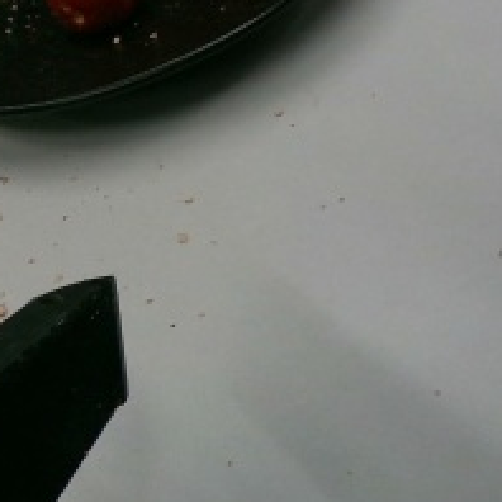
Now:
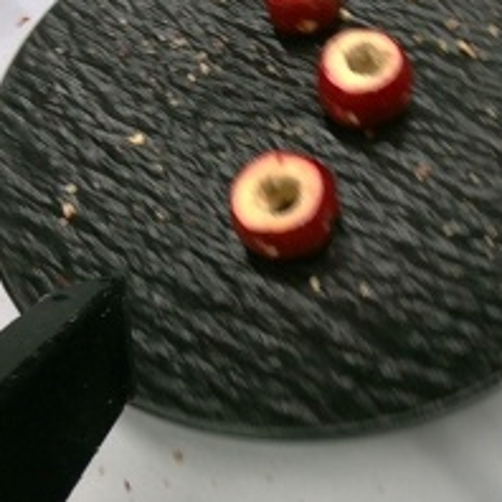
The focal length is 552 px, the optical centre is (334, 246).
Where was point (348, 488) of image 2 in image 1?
[138, 172]
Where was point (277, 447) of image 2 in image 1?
[85, 160]
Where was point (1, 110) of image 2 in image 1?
out of view
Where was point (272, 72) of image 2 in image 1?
out of view
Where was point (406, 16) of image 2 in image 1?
out of view
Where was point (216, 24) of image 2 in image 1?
out of view
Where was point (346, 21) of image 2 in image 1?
out of view
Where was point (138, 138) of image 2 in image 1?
out of view
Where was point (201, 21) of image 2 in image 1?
out of view
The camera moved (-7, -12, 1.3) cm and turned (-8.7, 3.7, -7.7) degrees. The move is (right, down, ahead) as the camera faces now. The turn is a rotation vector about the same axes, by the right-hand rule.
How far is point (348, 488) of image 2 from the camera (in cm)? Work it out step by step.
In image 1: (138, 172)
Lens distortion: small
Corrected for the turn = (138, 172) rotated by (8.7, -3.7, 7.7) degrees = (107, 51)
Disparity in y = 51 - 488 = -437 px
Pixels from centre = 51 - 246 = -195 px
Depth = (focal length * move down - pixels from centre * move ahead) / disparity = (552 * (-12) - (-195) * 1.3) / (-437) = (-6624 - (-253.5)) / (-437) = -6370.5 / (-437) = 14.6 cm
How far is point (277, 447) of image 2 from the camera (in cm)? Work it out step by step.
In image 1: (85, 160)
Lens distortion: small
Corrected for the turn = (85, 160) rotated by (8.7, -3.7, 7.7) degrees = (50, 29)
Disparity in y = 29 - 447 = -418 px
Pixels from centre = 29 - 246 = -217 px
Depth = (focal length * move down - pixels from centre * move ahead) / disparity = (552 * (-12) - (-217) * 1.3) / (-418) = (-6624 - (-282.1)) / (-418) = -6341.9 / (-418) = 15.2 cm
